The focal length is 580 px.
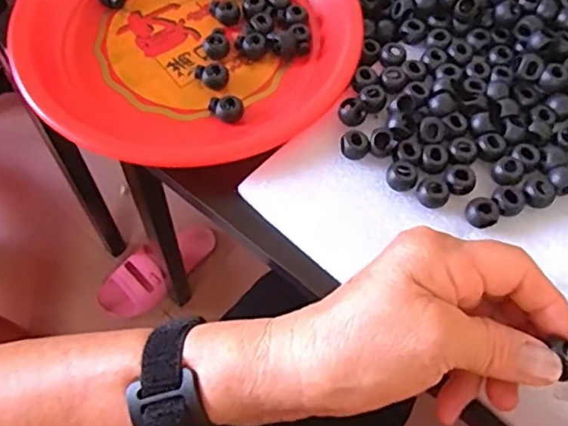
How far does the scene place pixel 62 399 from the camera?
283 millimetres

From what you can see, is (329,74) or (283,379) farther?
(329,74)

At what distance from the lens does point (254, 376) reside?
0.26m

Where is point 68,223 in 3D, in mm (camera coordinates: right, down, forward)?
(-423, 19, 1132)

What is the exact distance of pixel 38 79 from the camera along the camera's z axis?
1.196 feet

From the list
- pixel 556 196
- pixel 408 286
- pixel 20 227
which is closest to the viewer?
pixel 408 286

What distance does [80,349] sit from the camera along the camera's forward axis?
0.963 ft

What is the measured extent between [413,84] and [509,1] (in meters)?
0.10

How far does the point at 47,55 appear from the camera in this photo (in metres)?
0.38

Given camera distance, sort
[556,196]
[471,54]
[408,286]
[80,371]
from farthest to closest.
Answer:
[471,54], [556,196], [80,371], [408,286]

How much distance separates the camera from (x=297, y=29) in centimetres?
39.7

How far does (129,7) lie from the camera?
16.24 inches

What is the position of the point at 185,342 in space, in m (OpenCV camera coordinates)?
(-0.047, 0.061, 0.280)

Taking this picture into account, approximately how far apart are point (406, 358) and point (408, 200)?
0.403 ft

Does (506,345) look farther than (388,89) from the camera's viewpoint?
No

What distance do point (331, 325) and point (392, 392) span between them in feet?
0.12

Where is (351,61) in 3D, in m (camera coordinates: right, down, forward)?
(0.044, -0.099, 0.375)

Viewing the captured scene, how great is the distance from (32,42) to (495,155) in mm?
307

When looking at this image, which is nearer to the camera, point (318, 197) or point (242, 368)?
point (242, 368)

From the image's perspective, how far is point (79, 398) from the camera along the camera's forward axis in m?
0.28

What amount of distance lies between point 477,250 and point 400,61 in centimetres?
16.7

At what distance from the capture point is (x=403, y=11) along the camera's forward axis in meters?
0.40

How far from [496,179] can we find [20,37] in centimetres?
31.6
